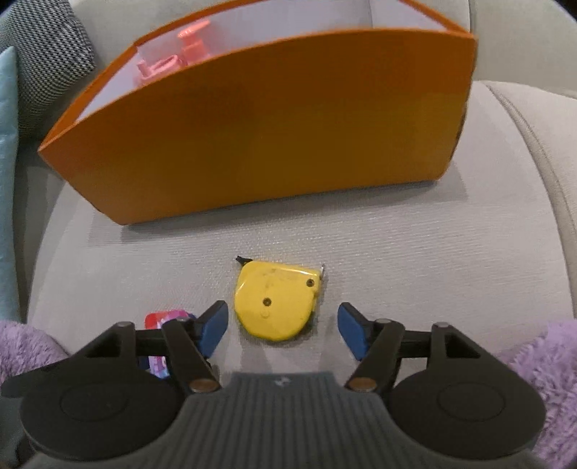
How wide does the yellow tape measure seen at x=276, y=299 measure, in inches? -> 1.8 in
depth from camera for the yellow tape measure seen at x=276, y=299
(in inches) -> 5.7 in
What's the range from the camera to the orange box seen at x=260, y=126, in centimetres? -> 12.5 cm
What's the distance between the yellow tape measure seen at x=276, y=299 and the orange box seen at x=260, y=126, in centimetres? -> 9.0 cm
